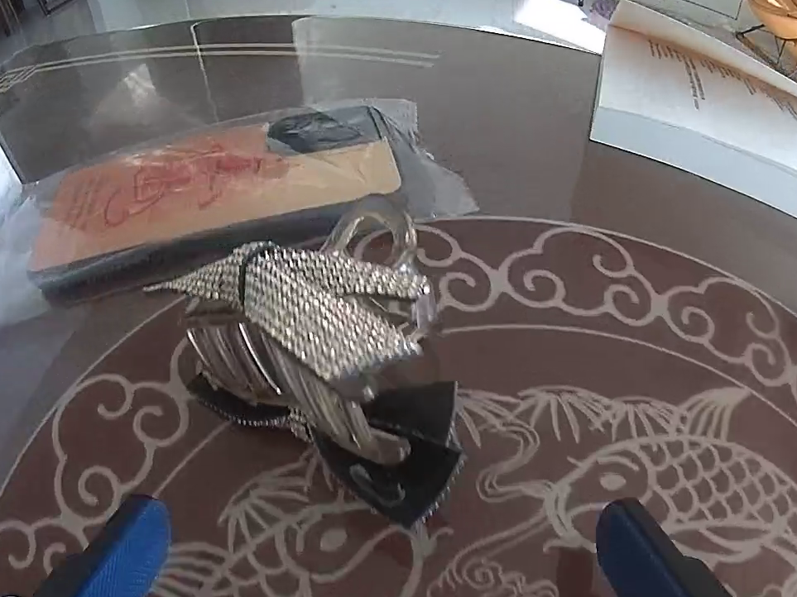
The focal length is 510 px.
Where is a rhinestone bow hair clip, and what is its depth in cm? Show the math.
Pixel: (295, 336)
Edge pixels: (275, 244), (372, 505)
Apparent span = sqrt((372 - 275)**2 + (505 - 244)**2) = 278 px
Real span ~ 6.1 cm
Distance from the camera = focal length * real span / apparent span = 510 * 6.1 / 278 = 11.2 cm
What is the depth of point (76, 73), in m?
0.326
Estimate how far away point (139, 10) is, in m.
2.076
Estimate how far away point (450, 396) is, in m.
0.117
